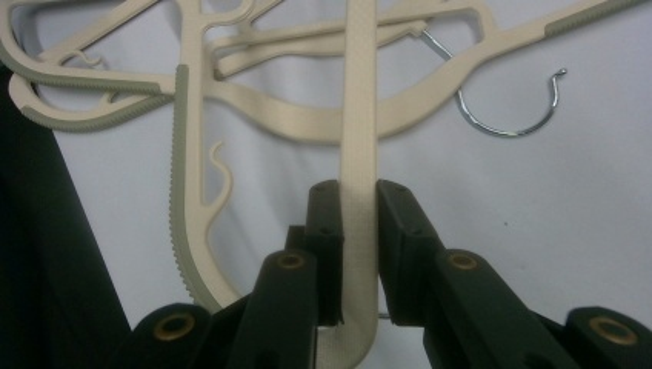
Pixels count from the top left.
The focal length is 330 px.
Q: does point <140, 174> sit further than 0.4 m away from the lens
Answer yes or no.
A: No.
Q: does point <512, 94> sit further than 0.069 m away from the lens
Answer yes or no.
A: Yes.
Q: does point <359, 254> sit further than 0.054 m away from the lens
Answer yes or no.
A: Yes.
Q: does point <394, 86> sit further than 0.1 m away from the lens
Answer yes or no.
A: Yes.
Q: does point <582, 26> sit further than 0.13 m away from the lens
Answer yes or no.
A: Yes.
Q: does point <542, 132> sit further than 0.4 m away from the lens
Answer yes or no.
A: No.
